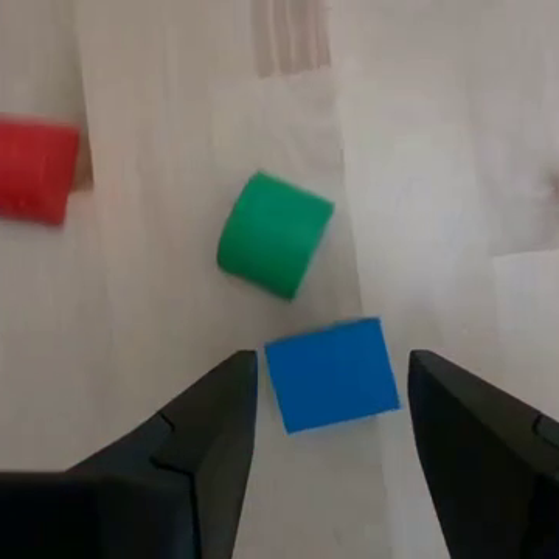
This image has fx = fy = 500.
Query: Passing an item from the spot of the red block @ [22, 152] to the spot of the green block @ [280, 215], which image direction does it move: left or right?
Result: Right.
Query: If someone behind the camera can't find the green block @ [280, 215], should I say check to the left or right of the red block @ [22, 152]?
Result: Right.
